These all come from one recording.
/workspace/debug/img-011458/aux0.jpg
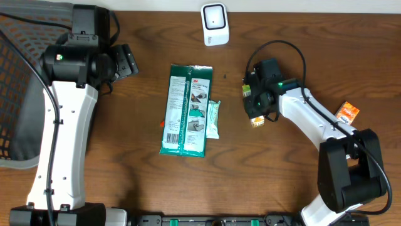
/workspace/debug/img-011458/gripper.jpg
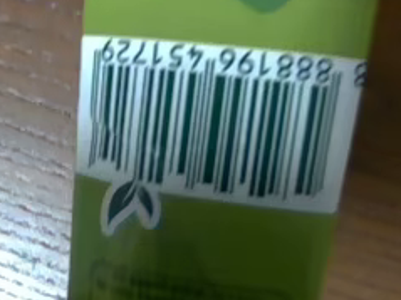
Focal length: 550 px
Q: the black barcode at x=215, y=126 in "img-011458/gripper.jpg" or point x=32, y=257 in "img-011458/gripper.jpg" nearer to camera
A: the black barcode at x=215, y=126 in "img-011458/gripper.jpg"
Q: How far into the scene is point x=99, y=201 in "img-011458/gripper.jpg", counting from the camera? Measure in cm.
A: roughly 7.0 centimetres
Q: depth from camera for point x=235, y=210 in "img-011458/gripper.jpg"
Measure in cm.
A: roughly 6.8 centimetres
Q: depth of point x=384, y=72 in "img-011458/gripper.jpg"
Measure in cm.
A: roughly 13.0 centimetres
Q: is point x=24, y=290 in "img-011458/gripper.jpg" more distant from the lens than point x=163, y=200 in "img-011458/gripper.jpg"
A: yes
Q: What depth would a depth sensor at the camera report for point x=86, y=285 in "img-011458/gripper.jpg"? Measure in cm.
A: roughly 7.2 centimetres
